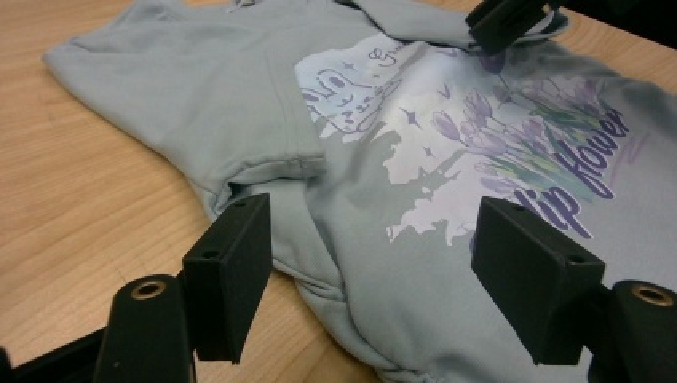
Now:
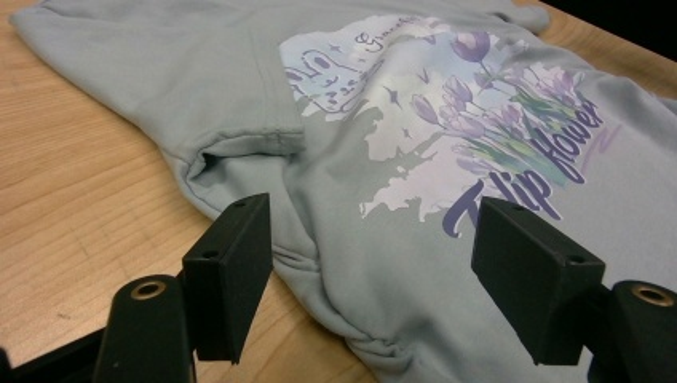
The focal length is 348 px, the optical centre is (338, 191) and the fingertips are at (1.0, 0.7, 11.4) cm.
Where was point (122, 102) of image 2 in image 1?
[149, 134]
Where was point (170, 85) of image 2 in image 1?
[192, 114]
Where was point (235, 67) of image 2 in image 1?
[253, 92]
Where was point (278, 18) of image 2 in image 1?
[291, 38]
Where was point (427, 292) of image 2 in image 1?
[456, 320]
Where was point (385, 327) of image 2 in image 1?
[414, 357]
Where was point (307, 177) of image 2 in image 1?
[330, 203]
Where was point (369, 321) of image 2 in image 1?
[398, 350]
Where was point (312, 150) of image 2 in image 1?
[333, 173]
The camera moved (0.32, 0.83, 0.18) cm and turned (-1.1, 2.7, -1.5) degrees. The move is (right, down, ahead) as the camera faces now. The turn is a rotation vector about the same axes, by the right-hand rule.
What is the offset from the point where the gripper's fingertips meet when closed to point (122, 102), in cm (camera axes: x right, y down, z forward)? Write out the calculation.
In image 1: (149, 134)
Lens distortion: small
Corrected for the turn = (149, 134) rotated by (1.1, -2.7, 1.5) degrees = (128, 120)
Parallax in y = 120 - 102 = 18 px
Pixels from centre = 120 - 191 = -71 px
Depth = (focal length * move down - pixels from centre * move ahead) / parallax = (348 * 0.83 - (-71) * 0.18) / 18 = (288.84 - (-12.78)) / 18 = 301.62 / 18 = 16.8 cm
Right of the camera: about -10.6 cm
Down from the camera: about -4.4 cm
Offset = (right, down, depth) - fingertips = (-10.6, -4.4, 16.8) - (1.0, 0.7, 11.4) = (-11.6, -5.1, 5.4) cm
Between the fingers? no
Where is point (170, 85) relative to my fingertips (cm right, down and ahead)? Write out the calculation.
In image 1: (192, 114)
Lens distortion: small
Corrected for the turn = (192, 114) rotated by (1.1, -2.7, 1.5) degrees = (174, 101)
Parallax in y = 101 - 85 = 16 px
Pixels from centre = 101 - 191 = -90 px
Depth = (focal length * move down - pixels from centre * move ahead) / parallax = (348 * 0.83 - (-90) * 0.18) / 16 = (288.84 - (-16.2)) / 16 = 305.04 / 16 = 19.1 cm
Right of the camera = (x - centre x) * depth / focal length = (170 - 338) * 19.1 / 348 = -9.2 cm
Down from the camera = (y - centre y) * depth / focal length = (85 - 191) * 19.1 / 348 = -5.8 cm
Offset = (right, down, depth) - fingertips = (-9.2, -5.8, 19.1) - (1.0, 0.7, 11.4) = (-10.2, -6.5, 7.7) cm
Between the fingers? no
